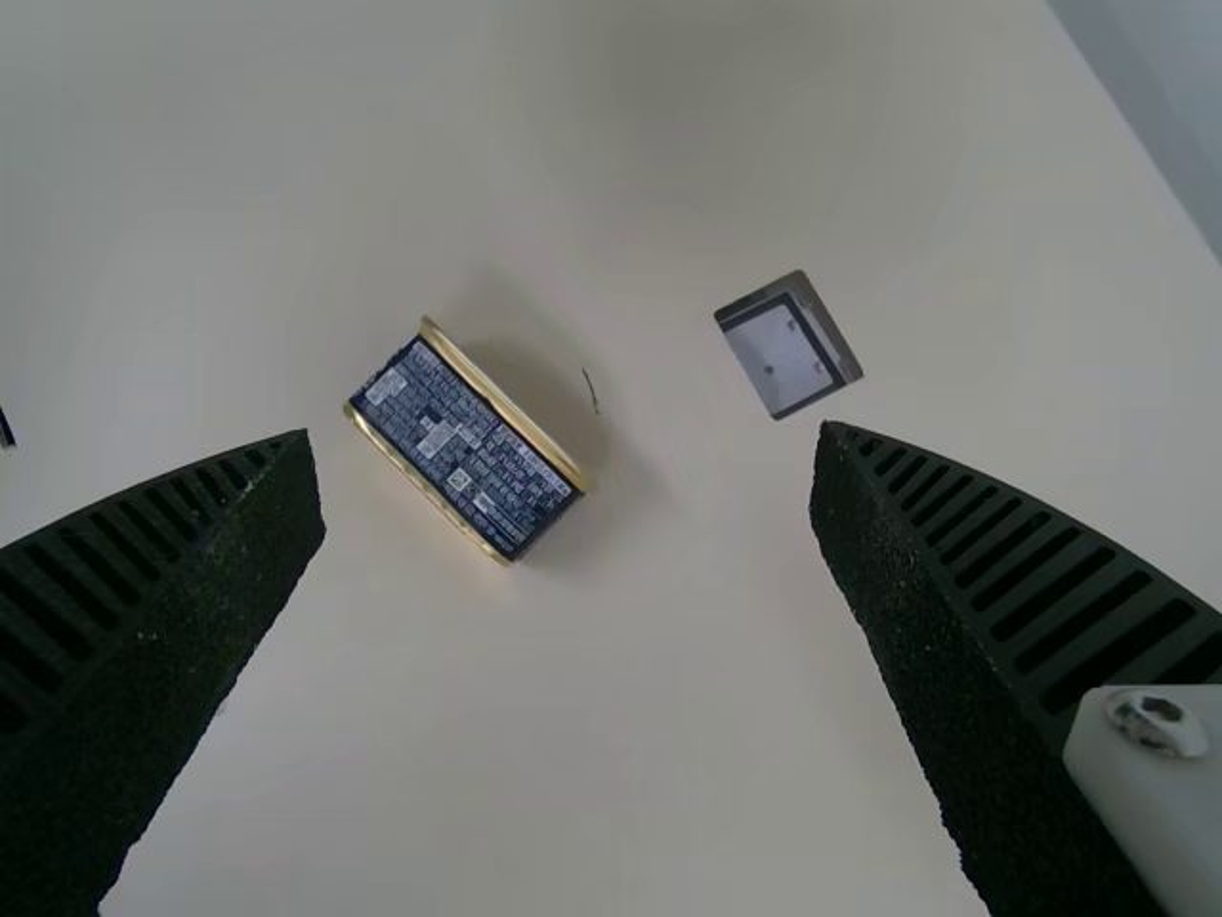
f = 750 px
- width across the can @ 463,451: 4.9 centimeters
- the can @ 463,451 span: 9.1 centimeters
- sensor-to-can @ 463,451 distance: 29.1 centimeters
